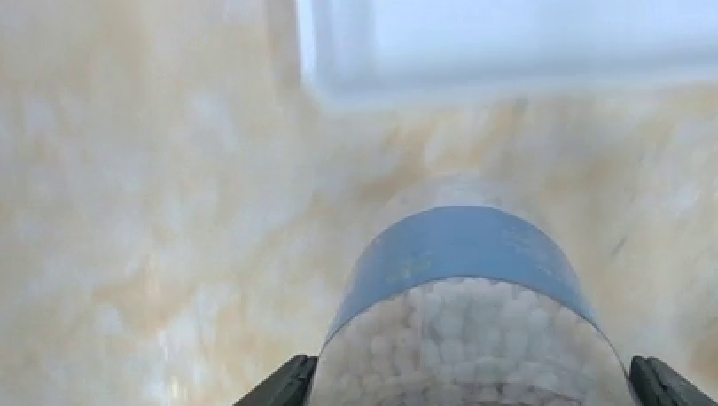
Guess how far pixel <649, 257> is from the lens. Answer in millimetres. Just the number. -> 295
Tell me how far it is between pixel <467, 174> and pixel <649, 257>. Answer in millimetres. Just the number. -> 81
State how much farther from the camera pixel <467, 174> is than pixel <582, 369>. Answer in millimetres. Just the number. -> 196
